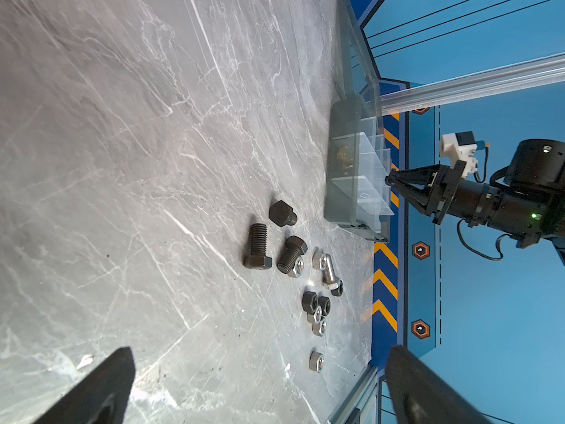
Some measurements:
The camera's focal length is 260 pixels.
At what distance from the camera does point (x=27, y=45) appear?
11.3 centimeters
Which one is closer to the lens, point (x=478, y=399) or point (x=228, y=62), in this image?
point (x=228, y=62)
Can you tell how far point (x=389, y=384) is from the camera?
10.4 centimeters
Report the depth value at point (x=40, y=300).
11.7 centimeters
Report the depth value at point (x=452, y=193).
41.7 centimeters
Not the pixel distance, the real one: how far is point (x=466, y=13) from point (x=27, y=45)?
71.5 centimeters
